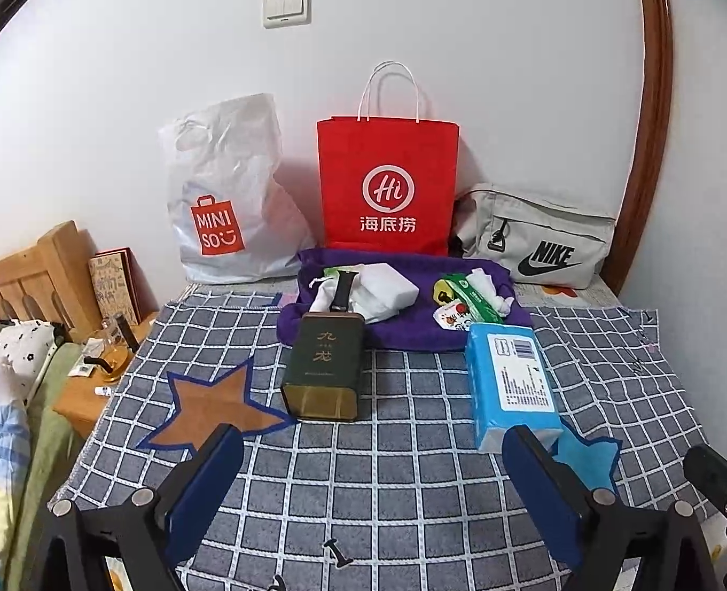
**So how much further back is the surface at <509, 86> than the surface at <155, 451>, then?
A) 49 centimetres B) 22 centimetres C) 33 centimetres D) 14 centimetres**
B) 22 centimetres

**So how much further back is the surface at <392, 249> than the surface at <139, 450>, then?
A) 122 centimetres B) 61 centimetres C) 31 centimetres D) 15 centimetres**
C) 31 centimetres

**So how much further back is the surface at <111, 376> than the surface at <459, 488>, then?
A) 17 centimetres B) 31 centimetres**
A) 17 centimetres

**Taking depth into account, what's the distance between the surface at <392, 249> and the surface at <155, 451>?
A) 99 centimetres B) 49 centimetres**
B) 49 centimetres

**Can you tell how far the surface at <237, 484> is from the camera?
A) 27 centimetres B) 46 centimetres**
A) 27 centimetres

